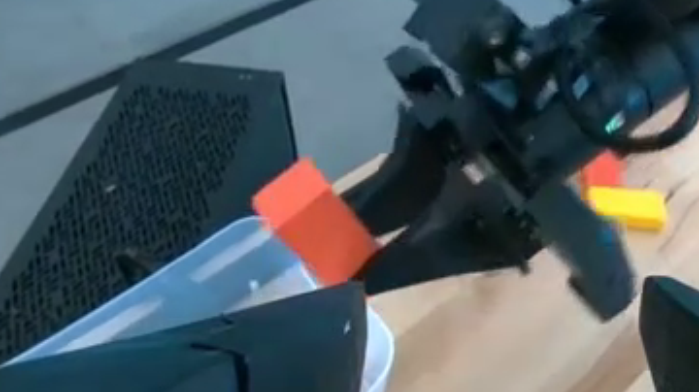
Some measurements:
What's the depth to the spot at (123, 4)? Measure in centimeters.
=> 222.6 cm
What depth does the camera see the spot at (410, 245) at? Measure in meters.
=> 0.284 m
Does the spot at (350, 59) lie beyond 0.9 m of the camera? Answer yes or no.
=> yes
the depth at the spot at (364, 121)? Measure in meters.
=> 1.804 m
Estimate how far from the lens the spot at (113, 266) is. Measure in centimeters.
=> 82.6 cm
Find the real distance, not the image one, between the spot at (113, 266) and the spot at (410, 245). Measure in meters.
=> 0.629 m
